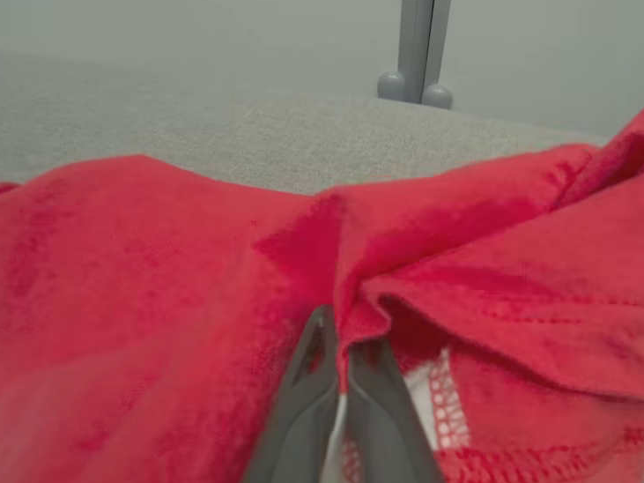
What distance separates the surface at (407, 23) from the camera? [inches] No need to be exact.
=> about 22 in
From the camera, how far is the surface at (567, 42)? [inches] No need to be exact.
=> about 19 in
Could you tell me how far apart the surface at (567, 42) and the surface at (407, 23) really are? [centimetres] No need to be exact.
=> about 19 cm
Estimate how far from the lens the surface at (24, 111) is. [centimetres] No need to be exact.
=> about 30 cm
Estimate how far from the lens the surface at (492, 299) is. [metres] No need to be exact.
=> about 0.09 m
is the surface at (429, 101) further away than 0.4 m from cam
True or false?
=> true
